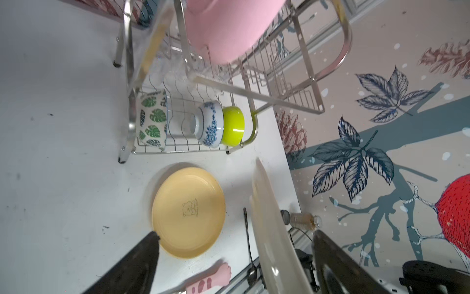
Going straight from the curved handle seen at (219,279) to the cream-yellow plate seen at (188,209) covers 0.179 meters.
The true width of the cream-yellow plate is 0.193 meters.
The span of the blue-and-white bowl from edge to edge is 0.085 meters.
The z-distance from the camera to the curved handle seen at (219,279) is 0.416 meters.
